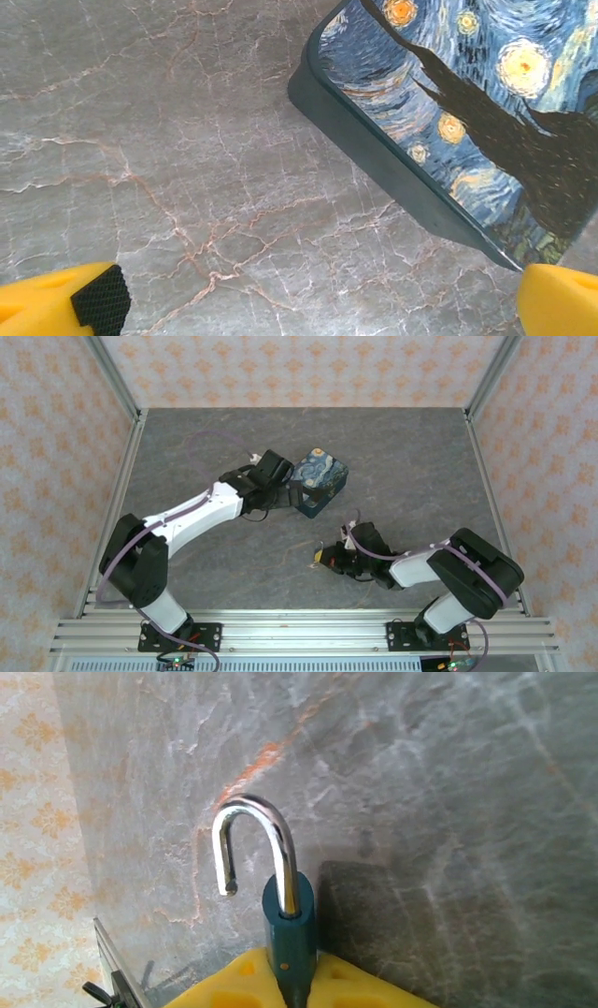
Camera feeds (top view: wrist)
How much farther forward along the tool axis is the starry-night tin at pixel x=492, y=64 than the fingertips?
7.8 centimetres.
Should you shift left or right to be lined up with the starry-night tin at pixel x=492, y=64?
Right.
